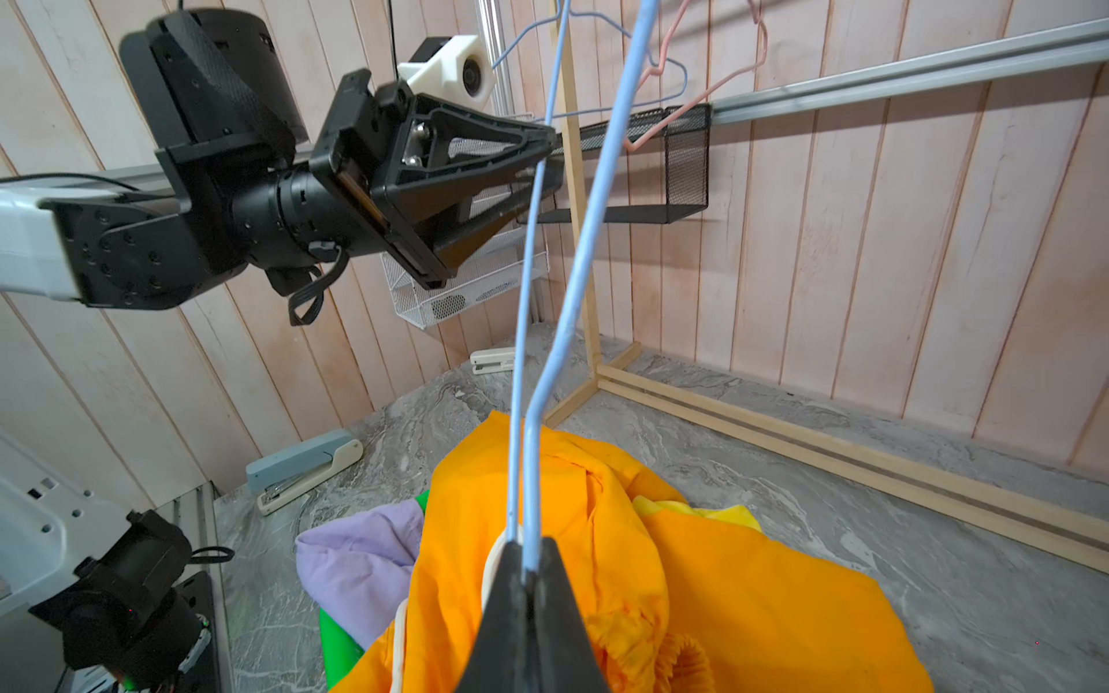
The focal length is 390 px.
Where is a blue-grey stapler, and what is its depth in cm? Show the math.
Position in the image: (294, 470)
Opposite edges: (292, 446), (315, 486)
Span in the image = √((315 − 292)² + (486 − 446)²) = 46 px
Real span ≈ 6.5 cm
Distance from the camera = focal length × real span / span in the image = 390 × 6.5 / 46 = 55.1 cm
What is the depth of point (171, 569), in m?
0.352
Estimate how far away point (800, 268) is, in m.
0.554
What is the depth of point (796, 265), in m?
0.557
